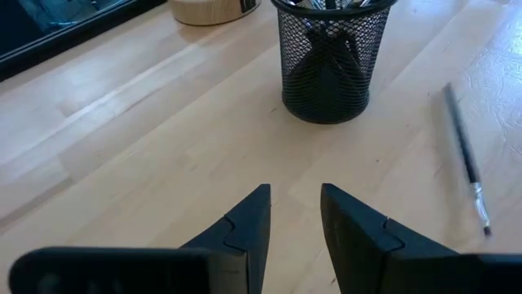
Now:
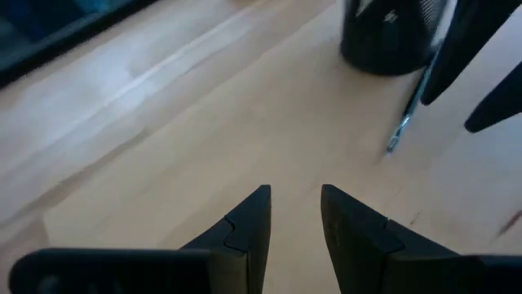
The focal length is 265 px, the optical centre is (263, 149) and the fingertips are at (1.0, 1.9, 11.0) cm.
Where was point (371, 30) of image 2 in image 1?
[308, 82]
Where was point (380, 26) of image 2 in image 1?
[317, 79]
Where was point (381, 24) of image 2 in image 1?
[319, 76]
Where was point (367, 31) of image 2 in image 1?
[305, 82]
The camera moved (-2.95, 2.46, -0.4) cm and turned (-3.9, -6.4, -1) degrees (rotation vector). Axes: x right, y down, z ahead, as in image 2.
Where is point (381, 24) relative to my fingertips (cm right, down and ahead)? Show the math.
Match in image 1: (319, 76)
Lens distortion: small
Without the rotation = (319, 76) rotated by (3.9, 6.4, 1) degrees = (354, 55)
Disparity in y = 55 - 24 = 31 px
Pixels from centre = 55 - 149 = -94 px
Depth = (focal length * move down - pixels from centre * move ahead) / disparity = (265 * 2.46 - (-94) * (-0.4)) / 31 = (651.9 - 37.6) / 31 = 614.3 / 31 = 19.8 cm
Right of the camera ~ 8.9 cm
Down from the camera ~ -9.5 cm
From the fingertips = (right, down, depth) - fingertips = (8.9, -9.5, 19.8) - (1.0, 1.9, 11.0) = (7.9, -11.4, 8.8) cm
Between the fingers? no
